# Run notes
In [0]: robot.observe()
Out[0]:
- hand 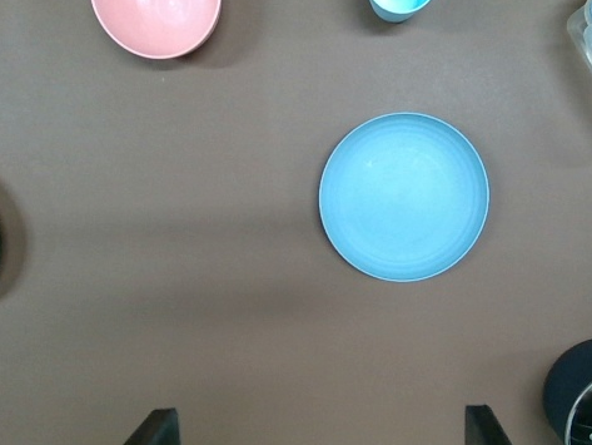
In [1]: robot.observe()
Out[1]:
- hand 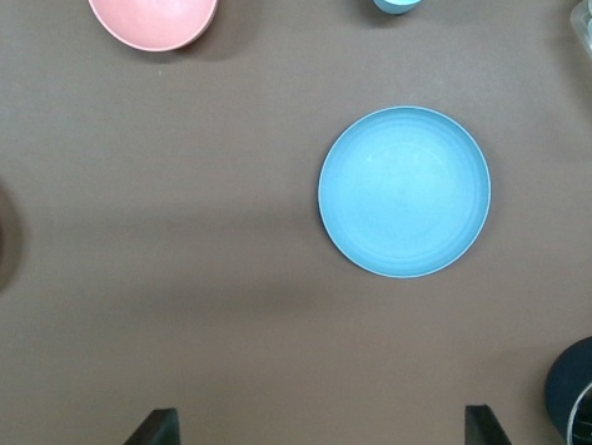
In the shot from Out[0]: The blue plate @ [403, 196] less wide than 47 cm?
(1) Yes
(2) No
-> 1
